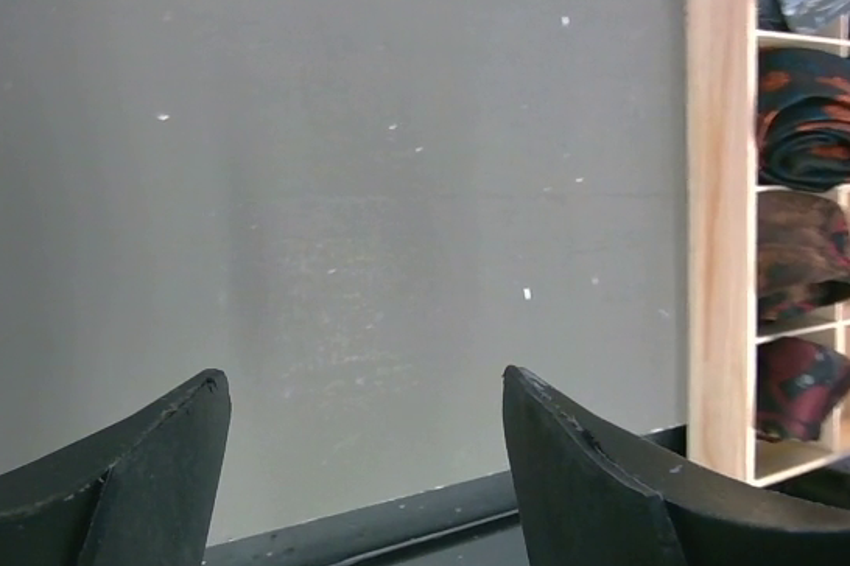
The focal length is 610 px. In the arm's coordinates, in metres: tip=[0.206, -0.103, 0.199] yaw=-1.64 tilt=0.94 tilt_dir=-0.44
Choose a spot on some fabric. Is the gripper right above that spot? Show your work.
Fabric: at (804, 101)
Going straight down, the gripper lands at: (211, 336)
Offset right in the picture ~ 0.390 m
Offset up in the picture ~ 0.151 m
Picture right, in the arm's axes = (cos(yaw), sin(yaw)) = (cos(-1.64), sin(-1.64)) = (-0.069, -0.998)
Picture up, in the arm's axes = (-sin(yaw), cos(yaw)) = (0.998, -0.069)
Move = offset right * picture right + offset up * picture up = 0.390 * (-0.069, -0.998) + 0.151 * (0.998, -0.069) = (0.124, -0.400) m
Goal = tip + move = (0.206, -0.103) + (0.124, -0.400) = (0.330, -0.503) m
Length of the move = sqrt(0.124**2 + (-0.400)**2) = 0.419 m
Lined up (within 0.02 m)? 0.419 >= 0.02, so no
